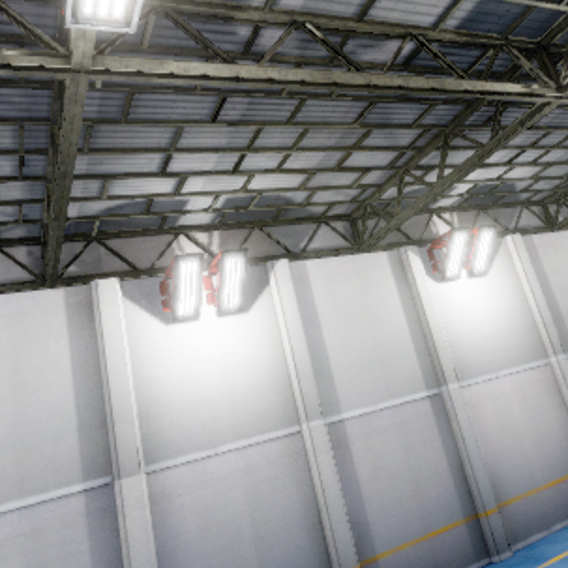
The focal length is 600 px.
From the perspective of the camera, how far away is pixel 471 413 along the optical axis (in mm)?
15861

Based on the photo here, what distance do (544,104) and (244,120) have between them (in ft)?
17.4

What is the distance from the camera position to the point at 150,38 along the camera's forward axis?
7.90 metres

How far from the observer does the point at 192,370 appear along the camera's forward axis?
13.7 m

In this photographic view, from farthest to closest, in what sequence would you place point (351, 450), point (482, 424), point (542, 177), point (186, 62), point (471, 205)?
point (471, 205)
point (542, 177)
point (482, 424)
point (351, 450)
point (186, 62)

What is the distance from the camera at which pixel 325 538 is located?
13643mm

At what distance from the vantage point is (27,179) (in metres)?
10.8

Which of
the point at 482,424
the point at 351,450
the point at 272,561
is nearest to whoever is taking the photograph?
the point at 272,561

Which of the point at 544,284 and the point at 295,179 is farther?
the point at 544,284

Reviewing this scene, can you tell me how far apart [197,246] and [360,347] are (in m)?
4.76

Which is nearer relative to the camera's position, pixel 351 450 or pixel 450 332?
pixel 351 450

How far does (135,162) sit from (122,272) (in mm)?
3422

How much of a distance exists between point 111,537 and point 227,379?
11.8 ft

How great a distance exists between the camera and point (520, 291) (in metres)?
17.8

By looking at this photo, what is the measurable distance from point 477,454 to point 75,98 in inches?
502

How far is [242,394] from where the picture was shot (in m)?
14.0

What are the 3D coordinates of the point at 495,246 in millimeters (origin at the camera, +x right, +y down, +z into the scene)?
(6642, -1204, 18022)

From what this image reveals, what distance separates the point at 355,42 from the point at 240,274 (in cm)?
652

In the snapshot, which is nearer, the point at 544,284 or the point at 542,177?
the point at 542,177

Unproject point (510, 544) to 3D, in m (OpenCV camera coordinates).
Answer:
(5.65, 6.30, 15.11)

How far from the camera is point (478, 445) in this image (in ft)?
51.3

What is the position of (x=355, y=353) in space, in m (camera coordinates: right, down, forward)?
(1.86, 1.65, 15.23)

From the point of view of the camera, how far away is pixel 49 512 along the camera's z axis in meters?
12.1
